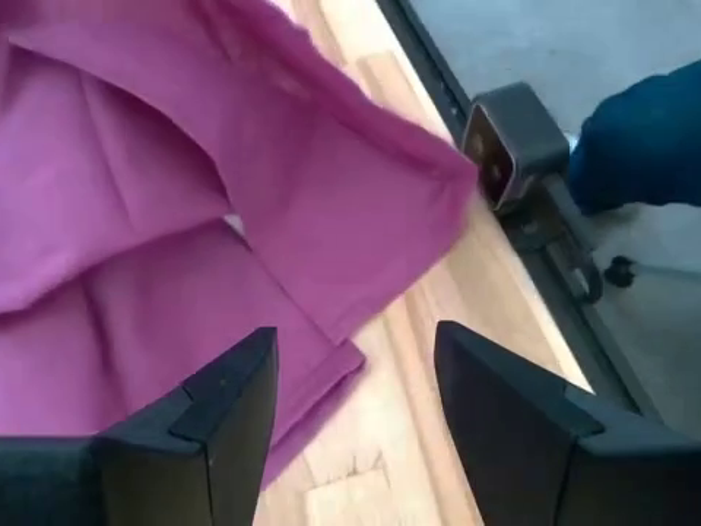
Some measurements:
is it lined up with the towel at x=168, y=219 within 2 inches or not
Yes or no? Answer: no
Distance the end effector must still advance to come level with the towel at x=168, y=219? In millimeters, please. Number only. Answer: 156
